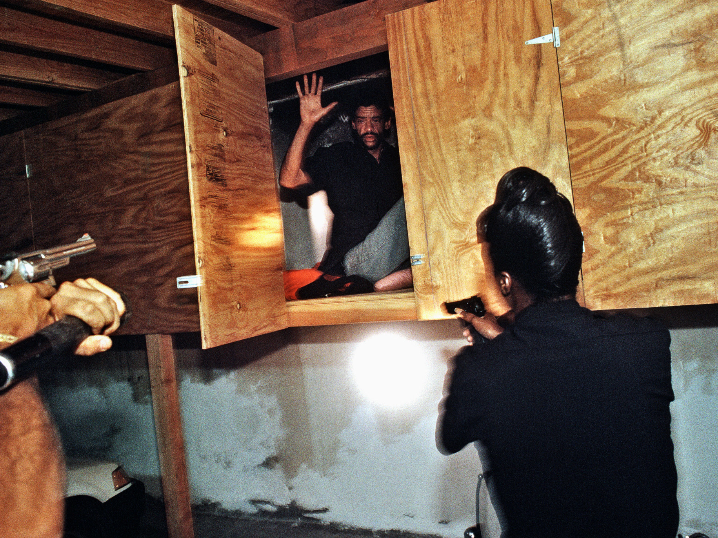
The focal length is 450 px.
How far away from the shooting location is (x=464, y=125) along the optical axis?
201cm

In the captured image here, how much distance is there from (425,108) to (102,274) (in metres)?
2.08

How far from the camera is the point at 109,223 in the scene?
2.63m

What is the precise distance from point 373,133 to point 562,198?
5.17 feet

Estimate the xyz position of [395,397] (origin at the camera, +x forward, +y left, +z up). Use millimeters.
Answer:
(3197, -261, -910)

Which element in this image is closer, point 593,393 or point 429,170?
point 593,393

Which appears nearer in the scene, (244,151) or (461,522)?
(244,151)

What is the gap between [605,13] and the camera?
1.80 metres

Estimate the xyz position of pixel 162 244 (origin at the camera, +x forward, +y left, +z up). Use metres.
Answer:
(2.47, 1.07, 0.14)

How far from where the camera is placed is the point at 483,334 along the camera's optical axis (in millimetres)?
1896

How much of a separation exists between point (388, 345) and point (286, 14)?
214cm

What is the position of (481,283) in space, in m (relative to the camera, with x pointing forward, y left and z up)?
(2.04, -0.55, -0.06)

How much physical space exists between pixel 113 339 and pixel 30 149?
6.47 ft

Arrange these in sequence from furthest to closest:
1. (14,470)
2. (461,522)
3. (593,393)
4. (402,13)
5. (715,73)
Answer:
(461,522) > (402,13) > (715,73) > (593,393) > (14,470)

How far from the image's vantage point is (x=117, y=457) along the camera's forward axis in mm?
4496

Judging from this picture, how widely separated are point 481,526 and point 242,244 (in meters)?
1.81

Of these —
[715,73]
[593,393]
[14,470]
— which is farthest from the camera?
[715,73]

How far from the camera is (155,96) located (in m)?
2.45

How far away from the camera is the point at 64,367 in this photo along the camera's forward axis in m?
4.72

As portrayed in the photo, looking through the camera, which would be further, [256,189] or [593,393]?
[256,189]

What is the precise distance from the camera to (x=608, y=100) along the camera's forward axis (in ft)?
5.98

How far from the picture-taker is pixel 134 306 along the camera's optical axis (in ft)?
8.65

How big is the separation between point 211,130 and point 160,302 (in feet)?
3.40
